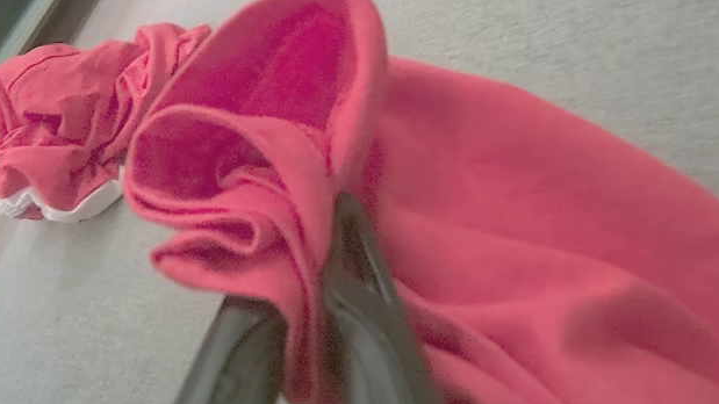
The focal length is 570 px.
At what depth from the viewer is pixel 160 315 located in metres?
0.310

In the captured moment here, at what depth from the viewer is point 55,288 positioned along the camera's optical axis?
40.2cm

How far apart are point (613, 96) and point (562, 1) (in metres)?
0.059

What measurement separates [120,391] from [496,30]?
267 millimetres

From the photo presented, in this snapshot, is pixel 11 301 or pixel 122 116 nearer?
pixel 122 116

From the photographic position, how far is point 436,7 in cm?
29.5

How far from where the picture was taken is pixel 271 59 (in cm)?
10.7

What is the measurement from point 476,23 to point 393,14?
0.060 metres

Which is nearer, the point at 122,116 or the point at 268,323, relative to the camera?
the point at 268,323

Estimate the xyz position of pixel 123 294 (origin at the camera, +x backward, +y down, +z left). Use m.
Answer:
(-0.340, 0.056, 0.143)

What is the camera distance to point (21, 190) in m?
0.363

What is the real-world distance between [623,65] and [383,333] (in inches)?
7.18

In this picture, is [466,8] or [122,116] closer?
[466,8]

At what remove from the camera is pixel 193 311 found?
0.962 feet

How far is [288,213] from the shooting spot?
0.291 feet

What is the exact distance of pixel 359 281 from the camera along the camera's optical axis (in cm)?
8.4

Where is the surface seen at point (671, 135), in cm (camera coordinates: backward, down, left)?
(-19.3, -2.2, -10.1)
